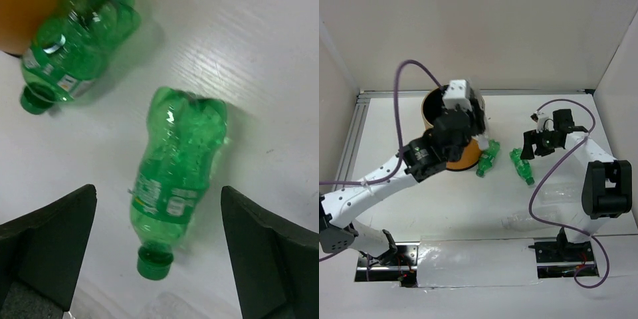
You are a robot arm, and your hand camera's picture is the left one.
Query: What's the distance to the green bottle near [178, 176] from the camera position, in cm? Number only.
Result: 18
Query: What's the z-distance of the spot at pixel [54, 89] from the camera, in cm? Number only.
Result: 25
Query: What distance separates the spot at pixel [284, 105] from the camera, in cm? Number only.
Result: 20
Query: Tell me the distance between the camera and the spot at pixel [93, 290]. In cm, please. Number only.
Result: 32
